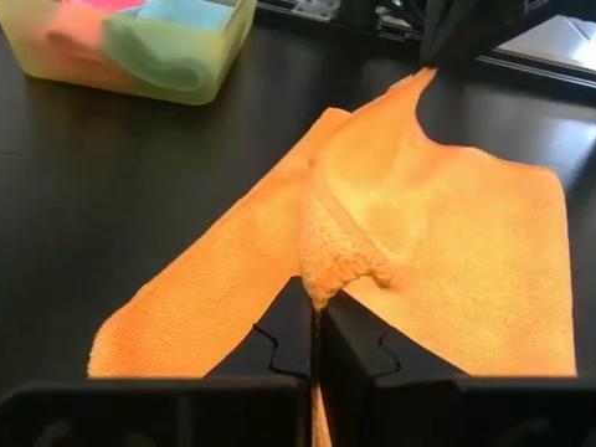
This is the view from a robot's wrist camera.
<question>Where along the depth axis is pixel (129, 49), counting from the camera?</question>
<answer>Estimated at 30.5 centimeters.</answer>
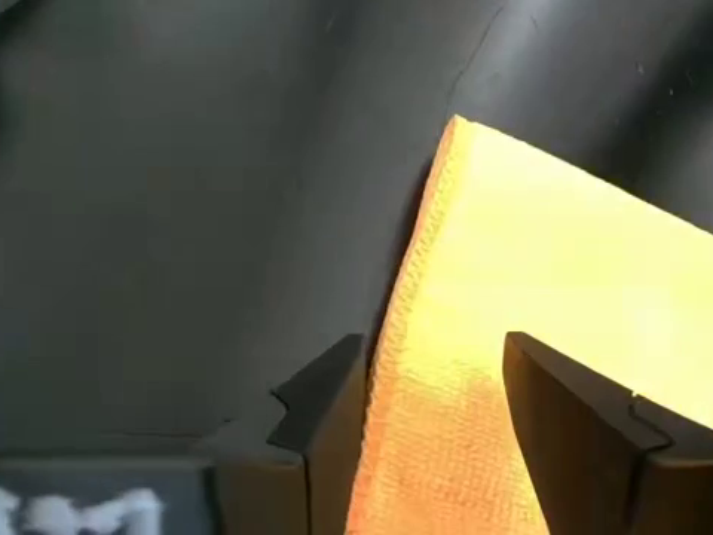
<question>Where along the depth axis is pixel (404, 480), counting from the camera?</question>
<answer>Estimated at 10.7 centimeters.</answer>
